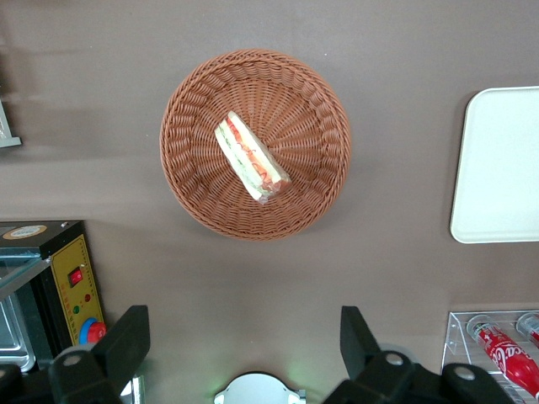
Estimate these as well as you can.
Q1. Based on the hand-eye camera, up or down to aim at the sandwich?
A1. Up in the wrist-cam view.

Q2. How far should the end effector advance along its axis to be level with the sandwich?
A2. The sandwich is 318 millimeters ahead.

